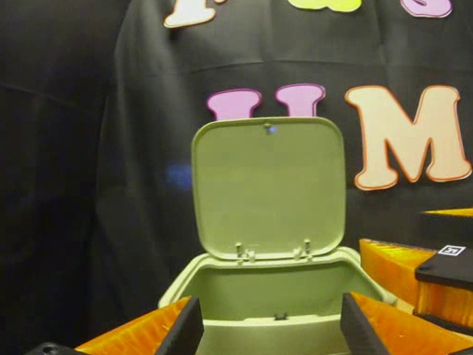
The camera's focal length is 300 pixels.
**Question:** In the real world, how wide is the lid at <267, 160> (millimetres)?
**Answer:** About 189 millimetres

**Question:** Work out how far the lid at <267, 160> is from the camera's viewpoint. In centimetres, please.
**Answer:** About 35.6 centimetres

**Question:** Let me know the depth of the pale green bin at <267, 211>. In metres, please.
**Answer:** About 0.366 metres

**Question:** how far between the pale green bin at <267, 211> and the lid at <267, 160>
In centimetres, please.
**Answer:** About 7.3 centimetres

